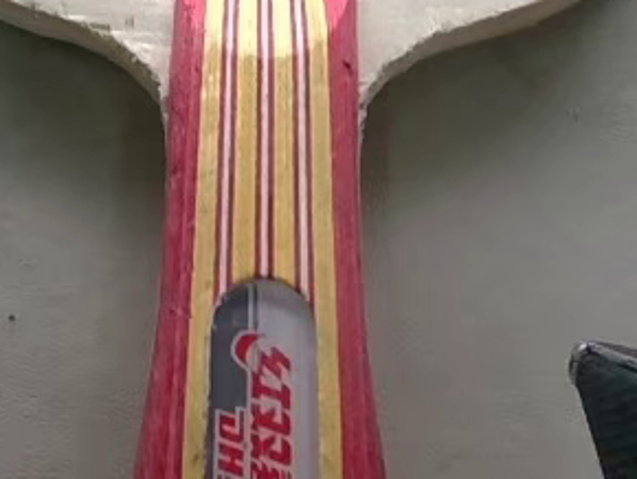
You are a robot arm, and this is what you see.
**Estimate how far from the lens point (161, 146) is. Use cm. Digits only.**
13.1

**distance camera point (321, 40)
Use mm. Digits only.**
116

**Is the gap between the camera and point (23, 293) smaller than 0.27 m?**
yes

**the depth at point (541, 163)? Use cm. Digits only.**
13.8

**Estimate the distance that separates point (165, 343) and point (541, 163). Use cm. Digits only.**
7.0

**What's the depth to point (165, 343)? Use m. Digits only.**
0.095

